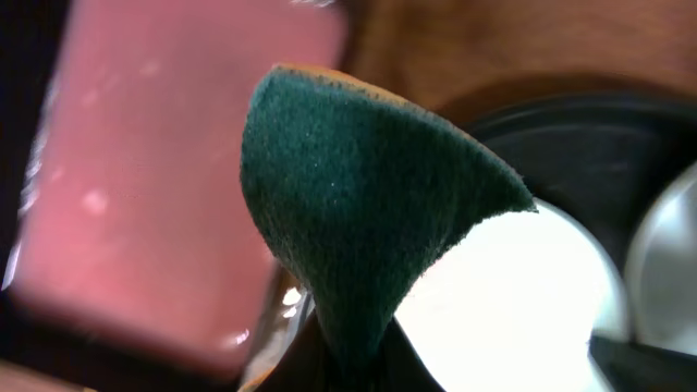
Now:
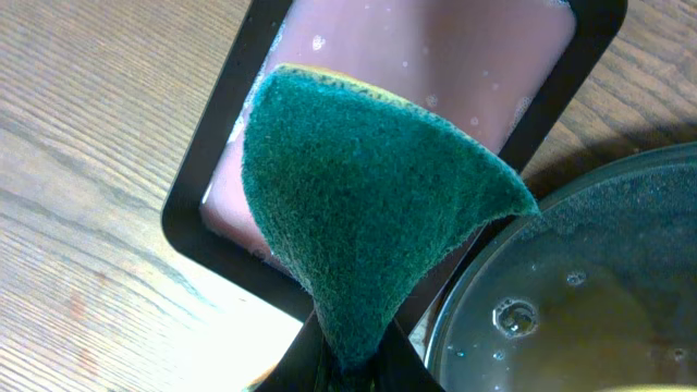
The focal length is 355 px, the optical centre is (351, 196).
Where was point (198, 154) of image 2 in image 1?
out of view
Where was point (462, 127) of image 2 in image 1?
hidden
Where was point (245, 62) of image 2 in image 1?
[6, 123]
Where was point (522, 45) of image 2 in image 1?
[300, 49]
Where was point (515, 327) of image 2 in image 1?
hidden
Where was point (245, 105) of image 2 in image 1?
[35, 169]
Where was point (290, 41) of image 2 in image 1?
[66, 94]
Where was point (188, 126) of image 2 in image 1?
out of view
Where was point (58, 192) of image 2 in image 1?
out of view
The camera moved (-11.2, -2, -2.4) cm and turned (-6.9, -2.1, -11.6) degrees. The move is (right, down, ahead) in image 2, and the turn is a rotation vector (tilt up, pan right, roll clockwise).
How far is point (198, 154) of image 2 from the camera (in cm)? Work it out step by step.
Match in image 1: out of view, so can't triangulate
Depth by eye ≈ 23.7 cm
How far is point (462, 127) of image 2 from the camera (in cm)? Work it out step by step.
Match in image 1: hidden, so can't triangulate
Depth by eye ≈ 24.1 cm
